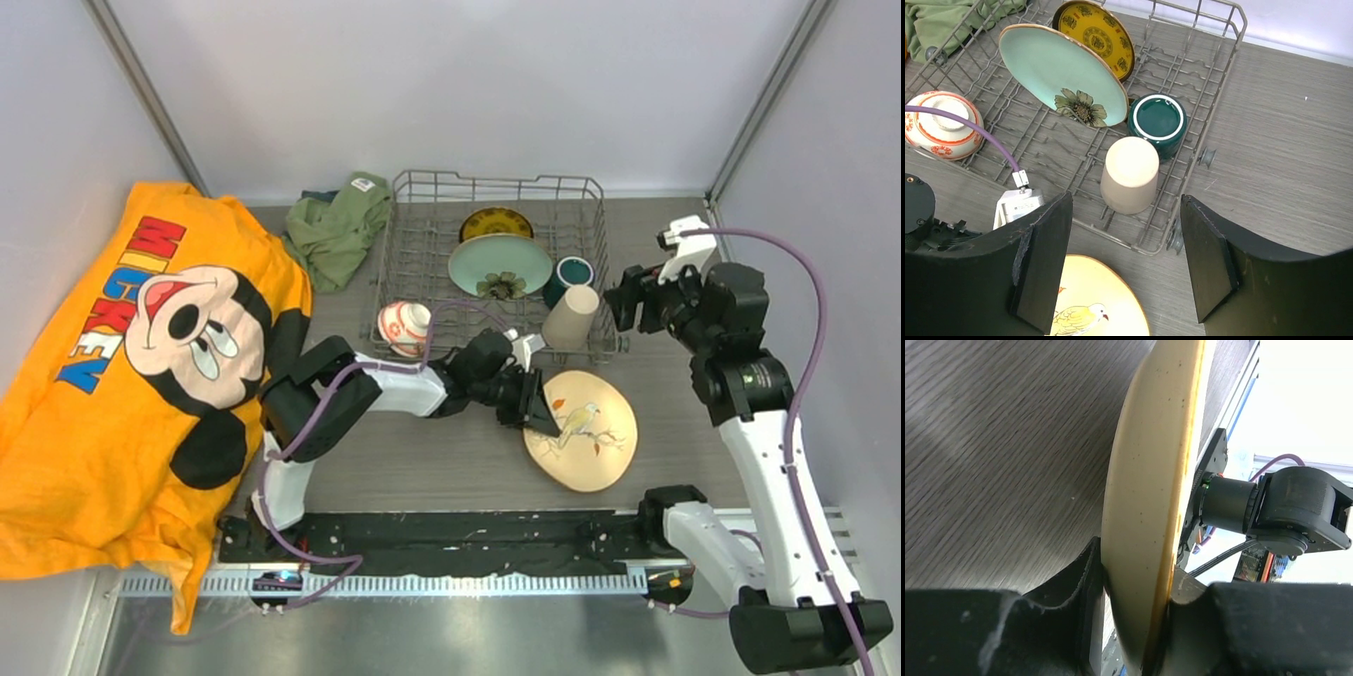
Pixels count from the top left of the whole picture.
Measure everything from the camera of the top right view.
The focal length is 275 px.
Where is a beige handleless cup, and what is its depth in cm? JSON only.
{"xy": [1129, 173], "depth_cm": 30.5}
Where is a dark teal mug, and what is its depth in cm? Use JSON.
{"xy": [1157, 120], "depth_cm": 37.9}
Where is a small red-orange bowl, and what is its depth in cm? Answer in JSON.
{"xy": [941, 126], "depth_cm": 38.8}
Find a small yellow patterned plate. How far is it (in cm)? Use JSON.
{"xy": [1095, 34], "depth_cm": 44.3}
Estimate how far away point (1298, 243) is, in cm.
40.3
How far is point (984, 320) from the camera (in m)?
0.066
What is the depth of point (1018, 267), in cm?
7.9
